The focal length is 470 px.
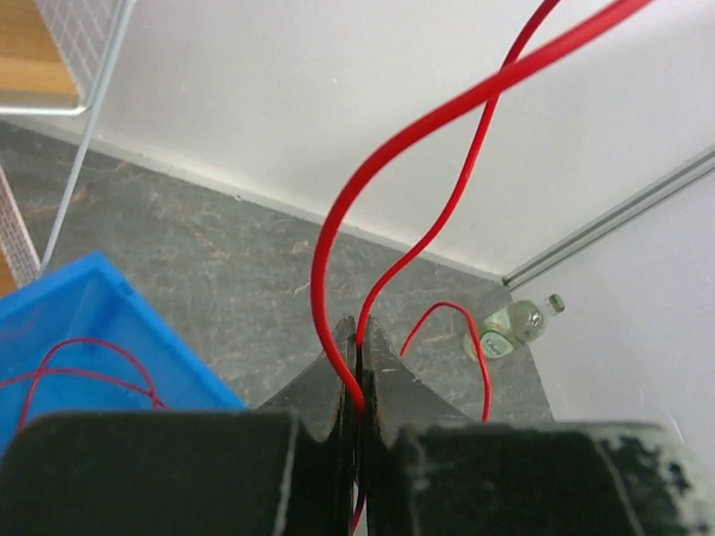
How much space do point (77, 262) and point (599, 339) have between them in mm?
805

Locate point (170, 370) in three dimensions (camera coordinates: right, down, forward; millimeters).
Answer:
(-148, 81, 374)

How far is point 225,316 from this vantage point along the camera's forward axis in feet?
1.73

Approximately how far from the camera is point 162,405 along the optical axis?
41.1 cm

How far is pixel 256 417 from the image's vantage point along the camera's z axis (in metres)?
0.04

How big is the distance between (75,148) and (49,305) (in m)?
0.26

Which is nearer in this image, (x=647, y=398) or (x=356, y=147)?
(x=356, y=147)

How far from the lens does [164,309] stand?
486 millimetres

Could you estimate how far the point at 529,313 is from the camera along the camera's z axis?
68.4 centimetres

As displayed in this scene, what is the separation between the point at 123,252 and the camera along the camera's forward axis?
0.49 m

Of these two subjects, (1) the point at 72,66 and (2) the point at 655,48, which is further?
(2) the point at 655,48

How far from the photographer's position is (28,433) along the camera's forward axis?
0.115 feet

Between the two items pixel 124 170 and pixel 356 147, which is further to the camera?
pixel 356 147

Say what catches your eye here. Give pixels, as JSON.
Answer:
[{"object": "red cable", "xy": [322, 255]}]

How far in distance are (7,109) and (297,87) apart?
0.35 meters

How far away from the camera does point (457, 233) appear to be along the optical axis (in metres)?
0.84

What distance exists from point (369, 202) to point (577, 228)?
0.43 meters

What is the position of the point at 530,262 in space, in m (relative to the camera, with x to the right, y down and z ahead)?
(0.352, -0.011, 0.949)
